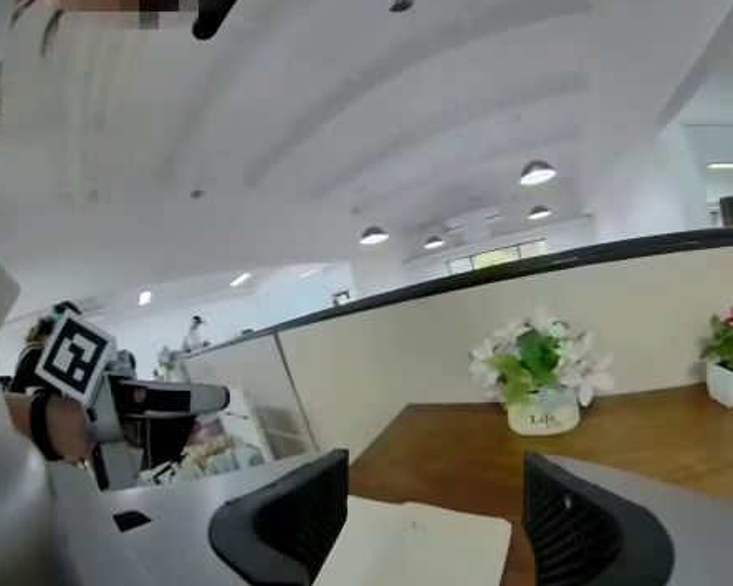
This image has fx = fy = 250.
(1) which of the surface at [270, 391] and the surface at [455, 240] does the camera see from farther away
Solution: surface at [455, 240]
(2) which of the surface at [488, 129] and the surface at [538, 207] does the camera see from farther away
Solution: surface at [538, 207]
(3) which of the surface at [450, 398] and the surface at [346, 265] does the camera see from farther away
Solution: surface at [346, 265]
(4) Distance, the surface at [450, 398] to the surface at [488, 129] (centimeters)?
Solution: 438
